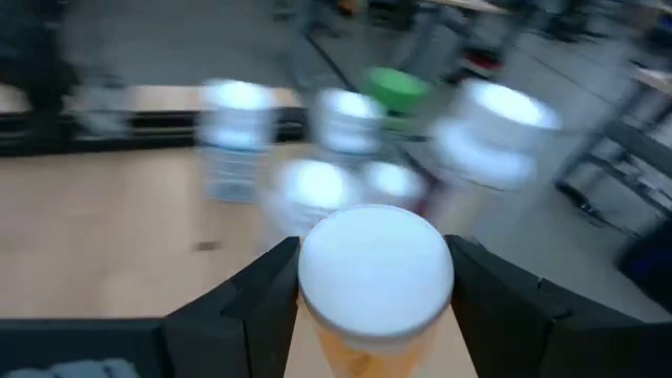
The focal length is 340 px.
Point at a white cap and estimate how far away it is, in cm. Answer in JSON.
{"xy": [374, 257], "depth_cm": 9.6}
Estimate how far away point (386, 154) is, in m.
0.30
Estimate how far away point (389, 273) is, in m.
0.09
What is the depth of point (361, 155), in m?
0.27
